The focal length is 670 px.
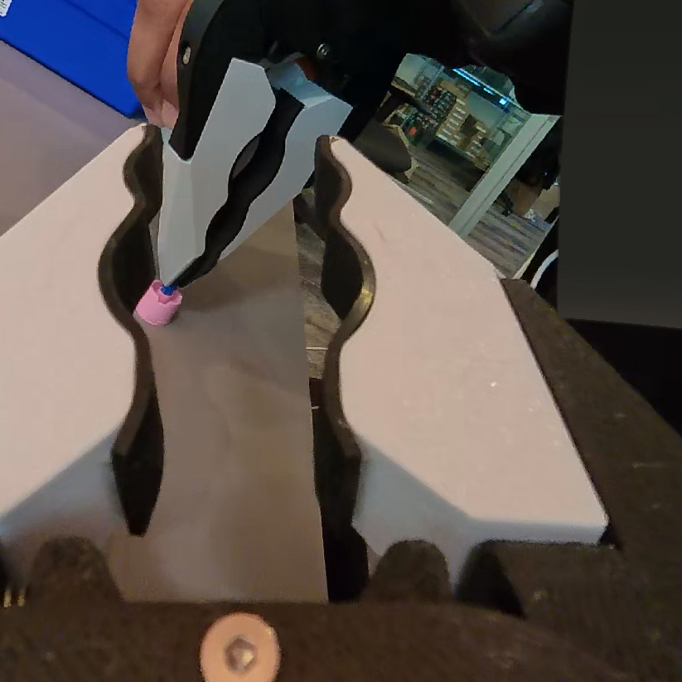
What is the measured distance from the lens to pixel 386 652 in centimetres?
5.8

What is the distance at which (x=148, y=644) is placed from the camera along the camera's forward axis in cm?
5.5

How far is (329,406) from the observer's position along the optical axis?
81 millimetres

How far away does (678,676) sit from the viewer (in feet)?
0.209

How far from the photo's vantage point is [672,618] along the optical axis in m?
0.067

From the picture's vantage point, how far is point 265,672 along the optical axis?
5.8 cm

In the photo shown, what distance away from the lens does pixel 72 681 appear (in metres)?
0.053

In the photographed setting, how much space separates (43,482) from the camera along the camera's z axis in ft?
0.220
